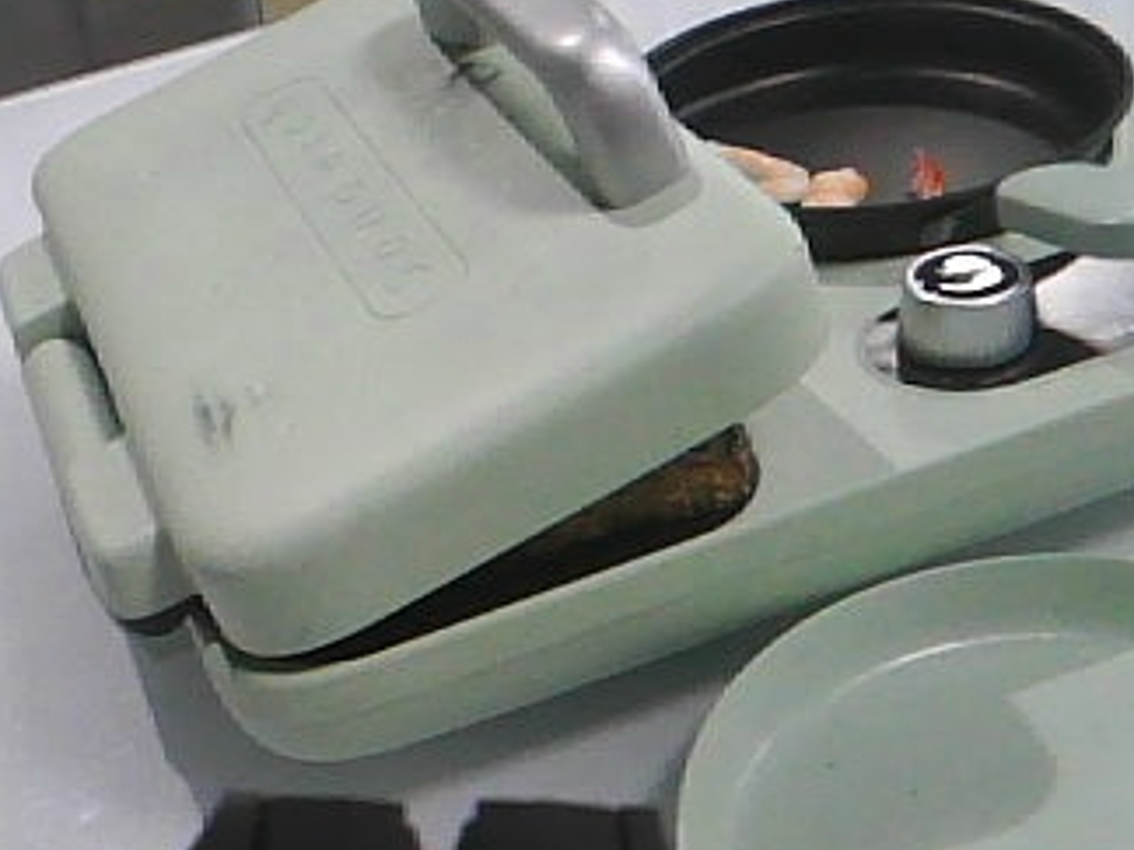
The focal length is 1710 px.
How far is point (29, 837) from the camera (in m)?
0.46
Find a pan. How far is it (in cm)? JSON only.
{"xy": [918, 78], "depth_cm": 60.7}
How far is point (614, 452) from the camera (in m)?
0.39
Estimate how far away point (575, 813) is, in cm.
11.3
